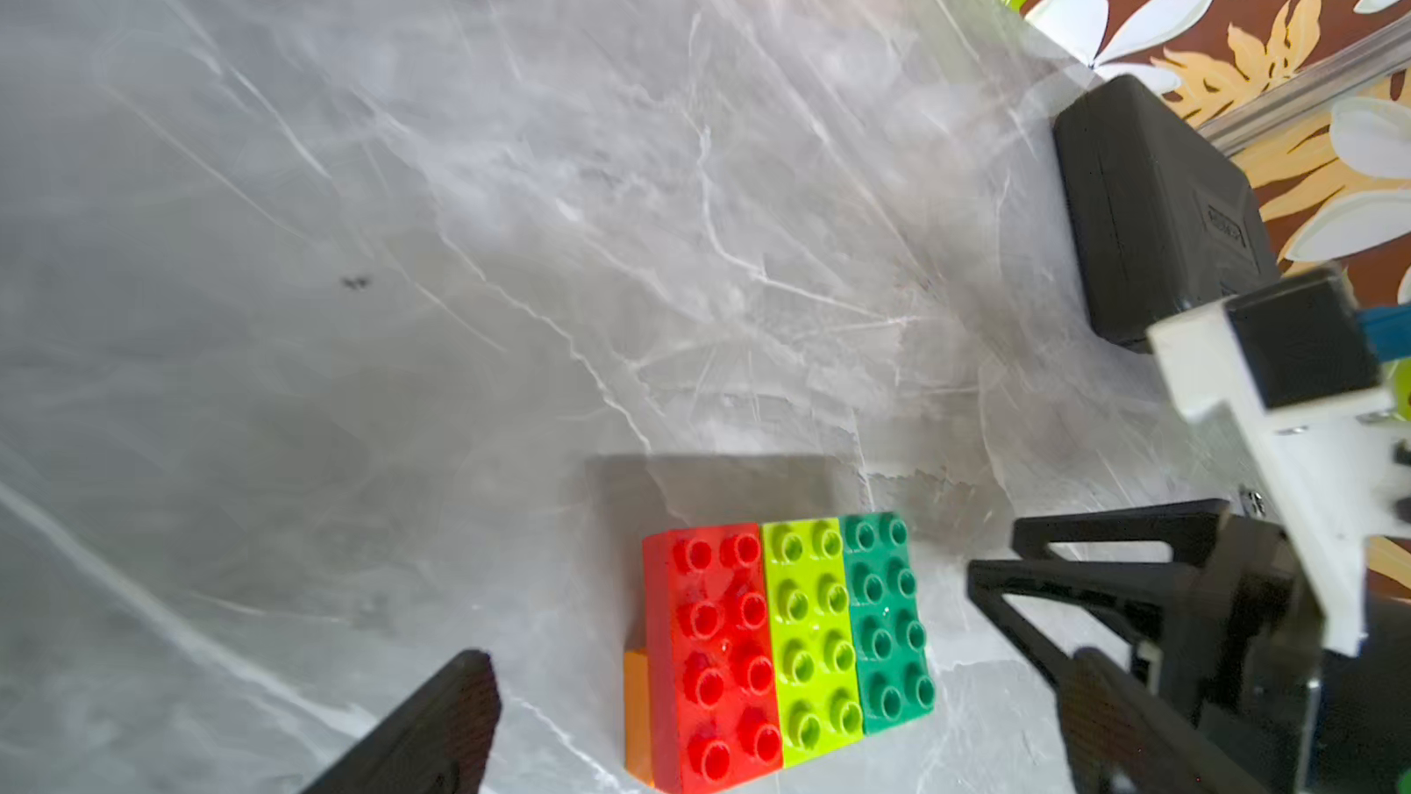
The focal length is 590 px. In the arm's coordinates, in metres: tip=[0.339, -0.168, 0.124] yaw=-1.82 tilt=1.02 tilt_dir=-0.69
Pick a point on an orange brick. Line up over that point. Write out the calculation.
Orange brick: at (637, 706)
Spot straight below the gripper: (565, 658)
Error right in the image ≈ 0.021 m
Error up in the image ≈ -0.012 m
Image right, in the arm's axes = (cos(yaw), sin(yaw)) = (cos(-1.82), sin(-1.82)) = (-0.247, -0.969)
Image up, in the arm's axes = (-sin(yaw), cos(yaw)) = (0.969, -0.247)
Move = error right × image right + error up × image up = 0.021 × (-0.247, -0.969) + (-0.012) × (0.969, -0.247) = (-0.017, -0.017) m
New position = tip + move = (0.339, -0.168) + (-0.017, -0.017) = (0.322, -0.185) m
Distance to move = √((-0.017)² + (-0.017)²) = 0.024 m
Already lined up (within 0.02 m)? 0.024 ≥ 0.02, so no
